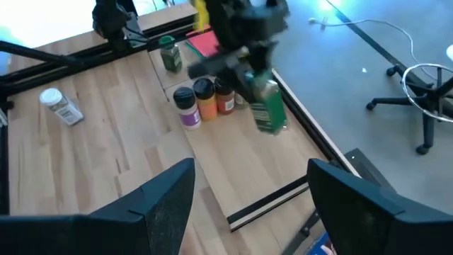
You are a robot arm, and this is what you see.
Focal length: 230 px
Tell me the coordinates of the black lid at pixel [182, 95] in the camera's frame of reference, where the axes are x right, y down, z forward, in millimeters.

(-100, -69, 479)

The camera defines the axes x right, y down, z forward. What's the position of the green-lidded spice jar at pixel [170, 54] relative to it in millimeters?

(-172, -212, 657)

